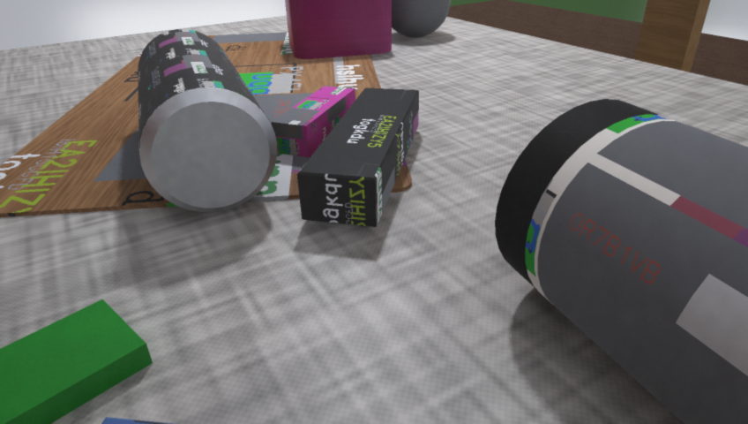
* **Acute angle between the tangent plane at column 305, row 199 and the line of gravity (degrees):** 0 degrees
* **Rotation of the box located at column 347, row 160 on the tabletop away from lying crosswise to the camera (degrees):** 77 degrees
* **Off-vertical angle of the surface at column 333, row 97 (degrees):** 89 degrees
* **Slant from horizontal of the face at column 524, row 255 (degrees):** 80 degrees
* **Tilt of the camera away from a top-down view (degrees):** 60 degrees
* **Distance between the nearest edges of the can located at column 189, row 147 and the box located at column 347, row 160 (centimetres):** 1.5cm
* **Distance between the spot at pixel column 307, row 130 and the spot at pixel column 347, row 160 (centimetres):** 5.9cm
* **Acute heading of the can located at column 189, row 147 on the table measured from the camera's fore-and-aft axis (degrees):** 21 degrees
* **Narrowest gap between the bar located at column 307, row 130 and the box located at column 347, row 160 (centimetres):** 1.1cm
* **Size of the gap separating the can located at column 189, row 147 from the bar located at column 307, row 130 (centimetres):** 0.9cm
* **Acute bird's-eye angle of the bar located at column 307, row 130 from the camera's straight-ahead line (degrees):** 21 degrees
